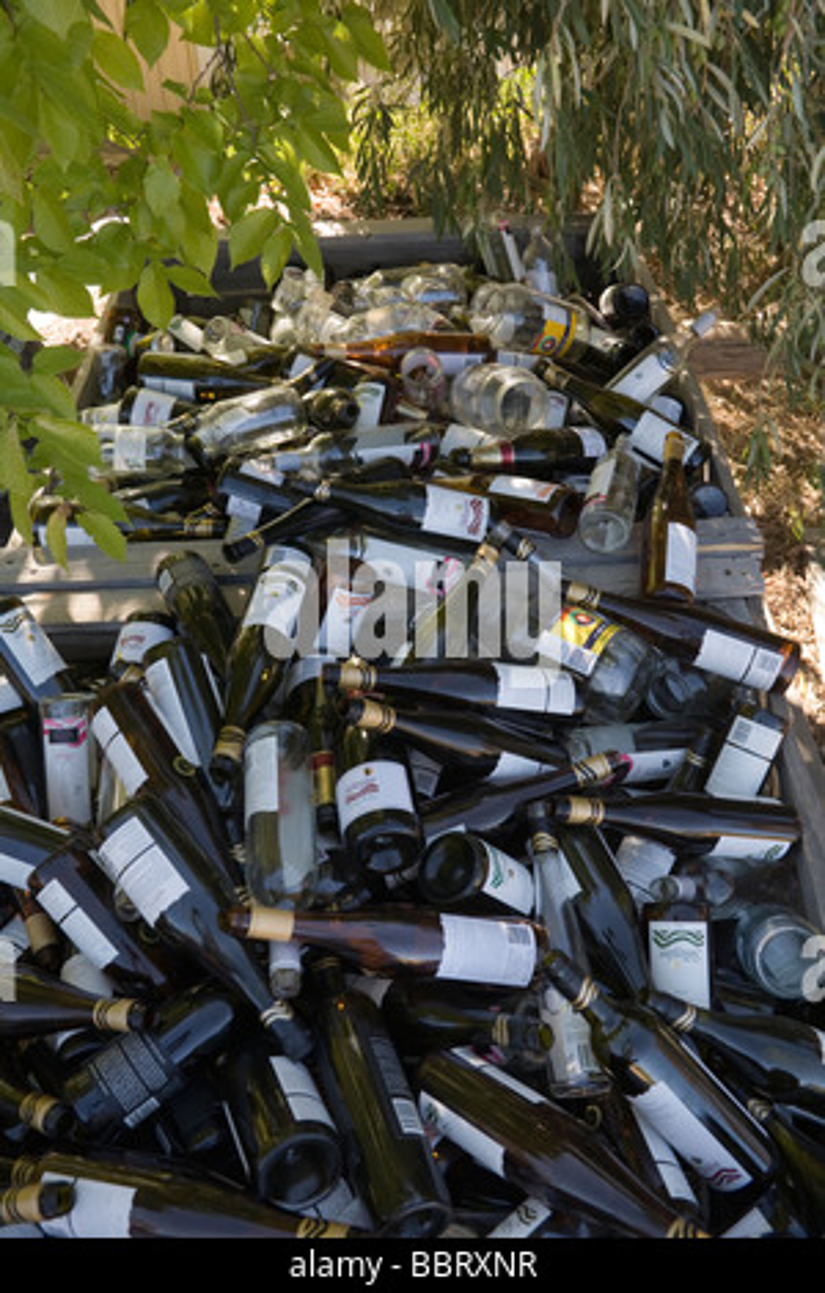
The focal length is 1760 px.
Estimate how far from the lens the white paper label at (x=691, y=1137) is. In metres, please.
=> 1.52 meters
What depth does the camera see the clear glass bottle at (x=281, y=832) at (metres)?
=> 1.66 meters
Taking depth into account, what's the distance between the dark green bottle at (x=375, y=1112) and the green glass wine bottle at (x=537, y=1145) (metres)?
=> 0.14 meters
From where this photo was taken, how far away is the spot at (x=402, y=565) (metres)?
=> 2.02 meters
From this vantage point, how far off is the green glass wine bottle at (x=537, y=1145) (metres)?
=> 1.48 meters
